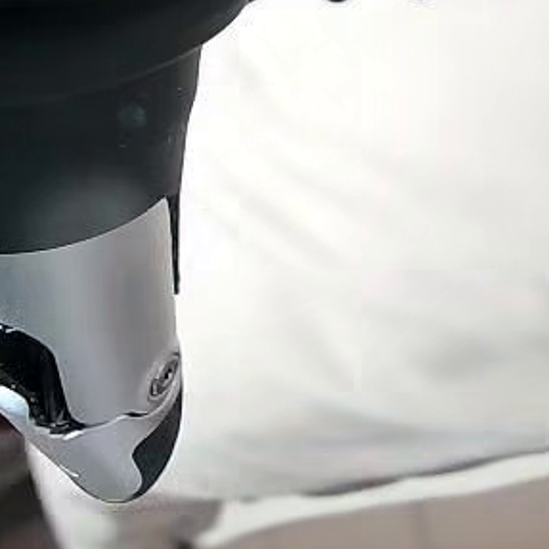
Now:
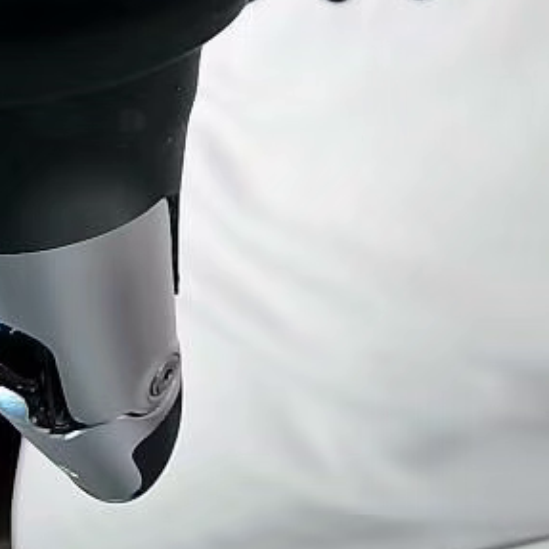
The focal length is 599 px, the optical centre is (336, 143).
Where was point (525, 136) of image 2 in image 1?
out of view
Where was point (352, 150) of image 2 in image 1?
[395, 62]
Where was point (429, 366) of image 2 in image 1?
[462, 283]
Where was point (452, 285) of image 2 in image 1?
[494, 204]
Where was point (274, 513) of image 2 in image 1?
[292, 415]
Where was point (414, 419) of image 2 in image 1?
[441, 334]
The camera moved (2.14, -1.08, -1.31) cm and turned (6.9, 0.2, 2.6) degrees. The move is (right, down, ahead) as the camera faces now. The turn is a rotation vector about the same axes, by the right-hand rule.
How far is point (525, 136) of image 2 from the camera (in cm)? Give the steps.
In image 1: out of view, so can't triangulate
Estimated depth ~ 29.6 cm
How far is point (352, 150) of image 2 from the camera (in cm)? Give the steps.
In image 1: (395, 62)
Lens distortion: small
Corrected for the turn = (395, 62) rotated by (-6.9, -0.2, -2.6) degrees = (390, 132)
Parallax in x = 390 - 352 = 38 px
Pixels from centre = 390 - 336 = 54 px
Depth = (focal length * move right - pixels from centre * move ahead) / parallax = (599 * 2.14 - 54 * (-1.31)) / 38 = (1281.86 - (-70.74)) / 38 = 1352.6 / 38 = 35.6 cm
